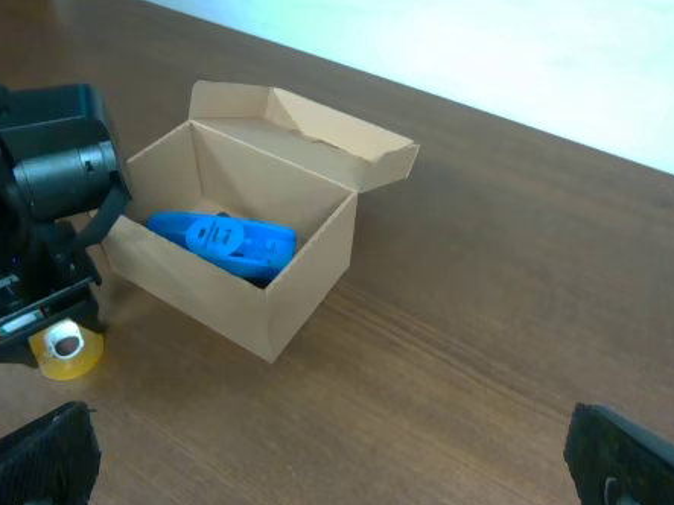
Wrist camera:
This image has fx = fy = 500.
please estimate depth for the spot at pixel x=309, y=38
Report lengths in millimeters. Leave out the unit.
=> 788
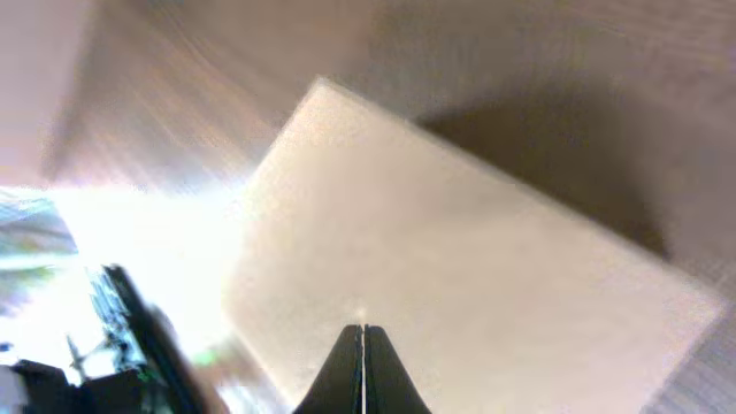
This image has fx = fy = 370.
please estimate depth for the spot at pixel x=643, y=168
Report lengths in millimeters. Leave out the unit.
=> 206
